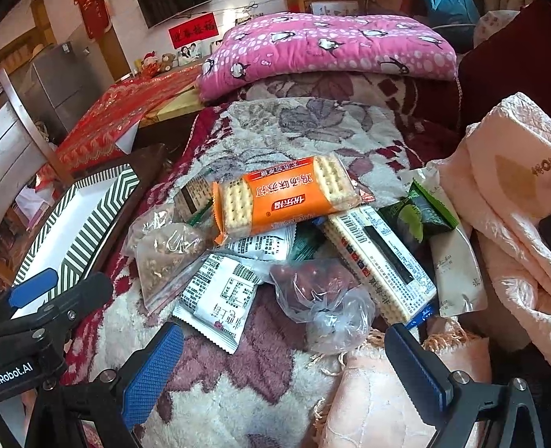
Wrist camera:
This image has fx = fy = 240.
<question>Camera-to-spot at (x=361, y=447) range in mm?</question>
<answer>94</answer>
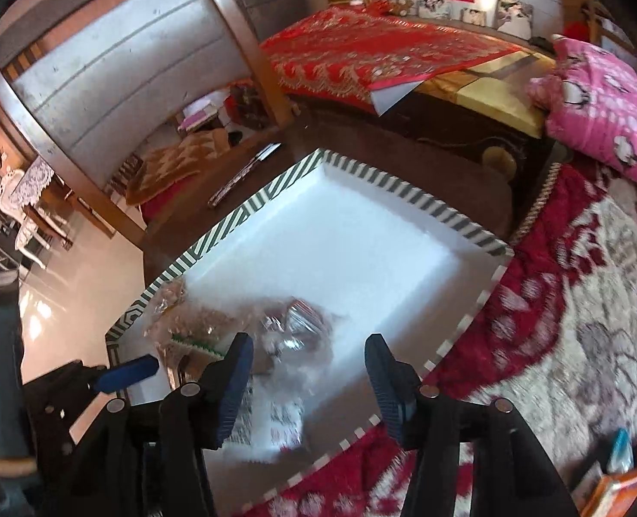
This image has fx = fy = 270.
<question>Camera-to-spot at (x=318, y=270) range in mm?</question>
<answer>234</answer>
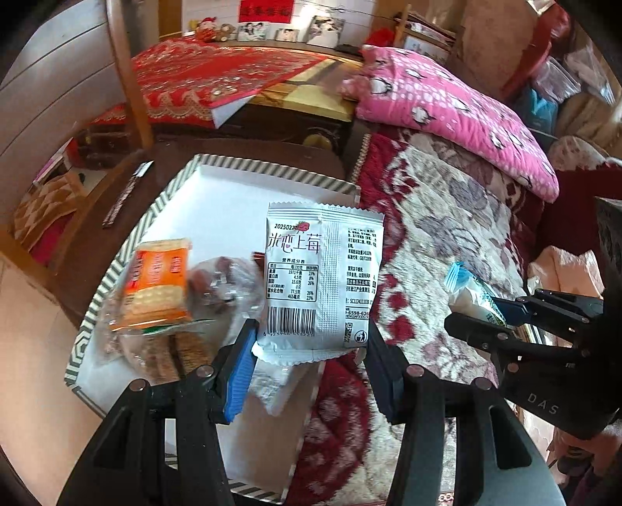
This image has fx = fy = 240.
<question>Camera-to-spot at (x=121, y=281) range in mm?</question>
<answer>195</answer>
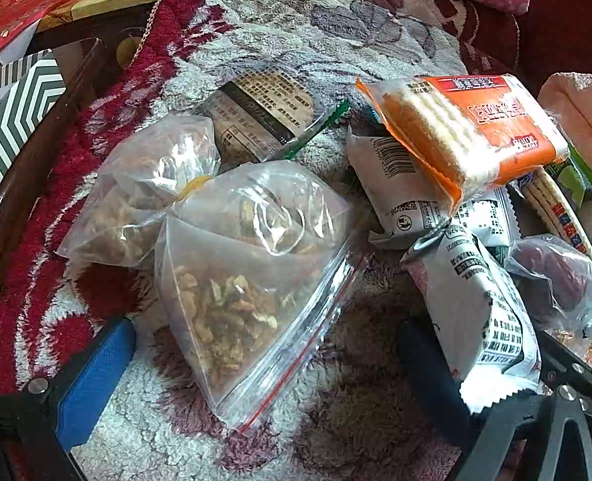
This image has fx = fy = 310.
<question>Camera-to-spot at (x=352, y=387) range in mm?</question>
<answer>96</answer>
